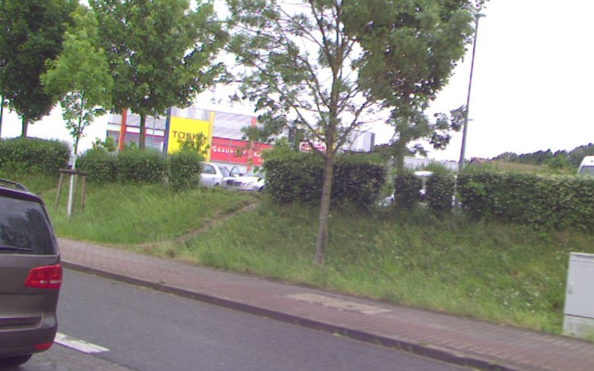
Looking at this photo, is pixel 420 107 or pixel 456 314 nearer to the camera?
pixel 456 314

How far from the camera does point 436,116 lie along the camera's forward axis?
48.4 feet

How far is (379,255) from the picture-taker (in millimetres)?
15139

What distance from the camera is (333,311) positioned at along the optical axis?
9914 mm

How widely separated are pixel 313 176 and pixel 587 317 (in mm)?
9423

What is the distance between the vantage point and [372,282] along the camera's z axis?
1354cm

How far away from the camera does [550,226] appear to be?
47.9 feet

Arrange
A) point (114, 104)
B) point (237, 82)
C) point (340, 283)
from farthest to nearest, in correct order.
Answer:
1. point (114, 104)
2. point (237, 82)
3. point (340, 283)

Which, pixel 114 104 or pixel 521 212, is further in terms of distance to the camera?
pixel 114 104

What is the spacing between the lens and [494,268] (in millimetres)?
13735

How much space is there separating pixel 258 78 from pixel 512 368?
26.1 ft

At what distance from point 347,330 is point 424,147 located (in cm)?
742

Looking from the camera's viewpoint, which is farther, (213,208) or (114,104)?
(114,104)

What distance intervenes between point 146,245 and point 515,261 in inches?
359

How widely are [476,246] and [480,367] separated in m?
7.98

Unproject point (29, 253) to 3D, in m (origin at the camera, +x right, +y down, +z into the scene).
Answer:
(-2.23, 0.56, 5.47)

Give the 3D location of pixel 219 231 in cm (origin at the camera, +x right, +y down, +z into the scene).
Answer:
(-219, 127, 1814)

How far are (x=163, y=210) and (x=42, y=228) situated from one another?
49.6 ft

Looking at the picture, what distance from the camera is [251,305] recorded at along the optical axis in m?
9.67

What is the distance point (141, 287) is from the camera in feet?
36.4

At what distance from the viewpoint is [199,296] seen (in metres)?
10.3

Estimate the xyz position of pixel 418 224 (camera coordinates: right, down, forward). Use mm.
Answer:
(3206, 985, 16446)

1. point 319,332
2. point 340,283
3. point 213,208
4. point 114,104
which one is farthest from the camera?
point 114,104
